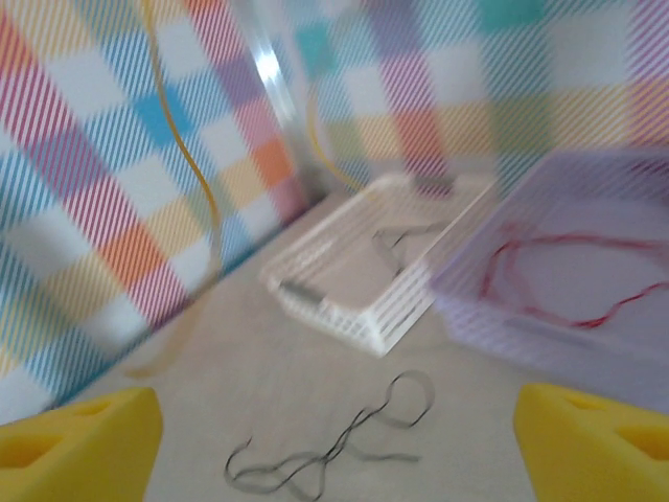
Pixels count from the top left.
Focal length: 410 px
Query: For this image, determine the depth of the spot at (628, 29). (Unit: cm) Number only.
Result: 46.2
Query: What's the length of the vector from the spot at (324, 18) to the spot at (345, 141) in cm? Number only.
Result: 22.8
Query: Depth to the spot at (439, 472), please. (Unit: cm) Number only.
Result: 34.9
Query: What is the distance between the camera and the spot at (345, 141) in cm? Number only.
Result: 84.1
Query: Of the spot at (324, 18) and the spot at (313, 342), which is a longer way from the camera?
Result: spot at (324, 18)
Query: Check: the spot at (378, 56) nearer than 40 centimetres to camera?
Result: no
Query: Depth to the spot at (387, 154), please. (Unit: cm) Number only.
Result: 78.8
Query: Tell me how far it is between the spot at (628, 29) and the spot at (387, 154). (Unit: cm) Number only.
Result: 40.3
